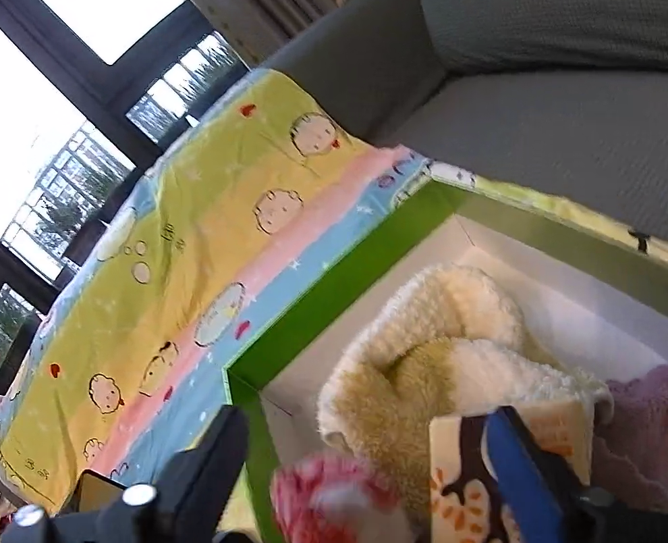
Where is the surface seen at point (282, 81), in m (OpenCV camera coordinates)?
(-0.088, -0.308, 0.619)

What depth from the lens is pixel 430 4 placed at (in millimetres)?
563

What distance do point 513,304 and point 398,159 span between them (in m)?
0.349

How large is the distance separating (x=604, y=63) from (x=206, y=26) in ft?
3.823

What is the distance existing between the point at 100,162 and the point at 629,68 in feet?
4.655

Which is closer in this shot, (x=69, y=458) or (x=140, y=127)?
(x=69, y=458)

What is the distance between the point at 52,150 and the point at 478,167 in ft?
4.417

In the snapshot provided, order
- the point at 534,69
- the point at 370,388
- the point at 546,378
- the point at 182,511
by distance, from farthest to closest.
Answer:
1. the point at 534,69
2. the point at 370,388
3. the point at 546,378
4. the point at 182,511

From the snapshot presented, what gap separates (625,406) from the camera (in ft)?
0.452

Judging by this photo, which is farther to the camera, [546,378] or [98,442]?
[98,442]

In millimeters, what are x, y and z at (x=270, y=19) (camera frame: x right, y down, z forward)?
(-189, -696, 987)

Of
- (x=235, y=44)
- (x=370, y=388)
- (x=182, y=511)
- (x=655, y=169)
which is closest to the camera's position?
(x=182, y=511)

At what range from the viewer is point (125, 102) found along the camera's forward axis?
3.600 feet

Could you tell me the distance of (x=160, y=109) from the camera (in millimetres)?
1193

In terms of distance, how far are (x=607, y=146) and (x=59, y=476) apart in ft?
3.299

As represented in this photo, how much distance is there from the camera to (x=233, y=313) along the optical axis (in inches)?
20.08

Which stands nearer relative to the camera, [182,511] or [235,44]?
[182,511]

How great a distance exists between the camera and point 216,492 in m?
0.082

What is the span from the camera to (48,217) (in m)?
1.175

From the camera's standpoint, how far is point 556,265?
207mm

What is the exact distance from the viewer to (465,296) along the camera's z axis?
0.638 feet

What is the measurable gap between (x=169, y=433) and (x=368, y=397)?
0.384m

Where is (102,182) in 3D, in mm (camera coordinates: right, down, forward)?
(-791, -313, 1233)
